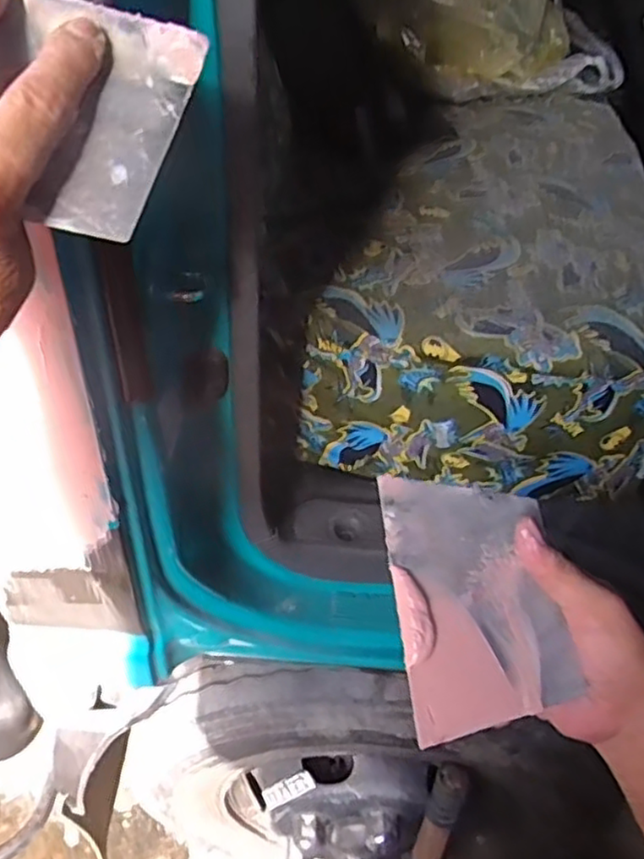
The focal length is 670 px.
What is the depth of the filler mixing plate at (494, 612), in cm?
38.0
